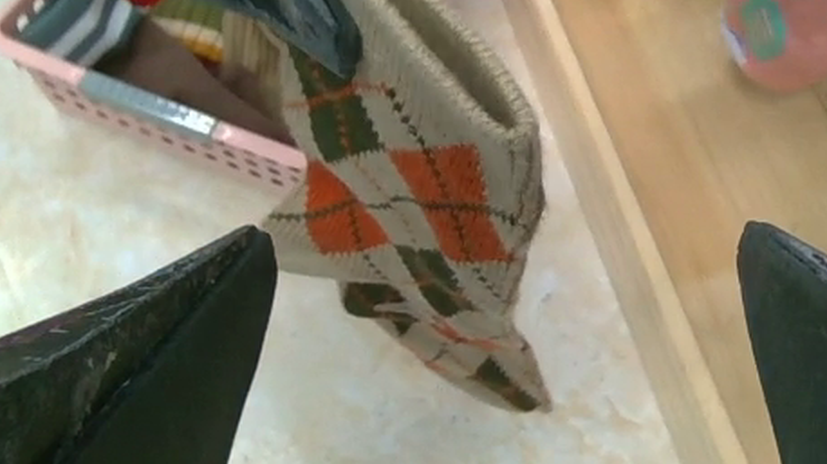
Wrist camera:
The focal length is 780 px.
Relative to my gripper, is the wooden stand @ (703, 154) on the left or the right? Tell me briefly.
Right, judging by the image.

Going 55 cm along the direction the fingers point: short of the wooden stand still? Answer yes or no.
no

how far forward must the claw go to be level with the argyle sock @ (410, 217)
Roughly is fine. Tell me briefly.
Around 2 cm forward.

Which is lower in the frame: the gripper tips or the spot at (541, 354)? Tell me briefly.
In the frame, the spot at (541, 354) appears lower than the gripper tips.

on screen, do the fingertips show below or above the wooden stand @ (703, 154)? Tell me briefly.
In the image, the fingertips are below the wooden stand @ (703, 154).

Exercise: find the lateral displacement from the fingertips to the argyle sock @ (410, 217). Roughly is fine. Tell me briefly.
Estimate: 2 cm left.

